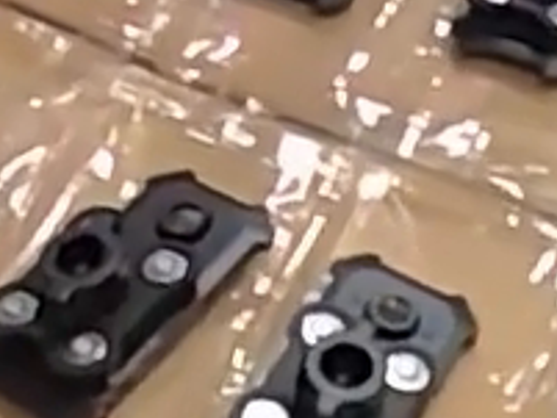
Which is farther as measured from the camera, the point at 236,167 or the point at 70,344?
the point at 236,167

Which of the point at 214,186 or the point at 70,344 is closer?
the point at 70,344

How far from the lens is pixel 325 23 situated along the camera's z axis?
0.648 metres

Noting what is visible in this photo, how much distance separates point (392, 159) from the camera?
1.995ft

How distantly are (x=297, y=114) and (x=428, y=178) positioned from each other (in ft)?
0.190

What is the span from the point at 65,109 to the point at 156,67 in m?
0.039

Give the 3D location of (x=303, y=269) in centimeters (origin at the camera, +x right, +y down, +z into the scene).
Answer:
(0.9, 2.1, 55.5)

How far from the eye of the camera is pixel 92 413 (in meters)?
0.520

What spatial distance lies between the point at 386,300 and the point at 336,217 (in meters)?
0.050

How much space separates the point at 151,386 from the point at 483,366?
0.112 metres

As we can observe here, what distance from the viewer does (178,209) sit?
22.37 inches

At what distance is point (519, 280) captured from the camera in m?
0.566

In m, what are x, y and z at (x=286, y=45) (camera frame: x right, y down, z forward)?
(0.003, -0.066, 0.644)

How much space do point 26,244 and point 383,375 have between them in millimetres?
157

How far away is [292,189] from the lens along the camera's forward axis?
0.586 m

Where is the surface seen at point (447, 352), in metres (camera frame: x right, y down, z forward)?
(0.057, 0.049, 0.539)

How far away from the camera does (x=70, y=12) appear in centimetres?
64.8

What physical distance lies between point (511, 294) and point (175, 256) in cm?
11.9

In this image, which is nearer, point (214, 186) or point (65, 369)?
point (65, 369)

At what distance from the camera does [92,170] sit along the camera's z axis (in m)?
0.598

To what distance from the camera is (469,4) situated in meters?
0.633
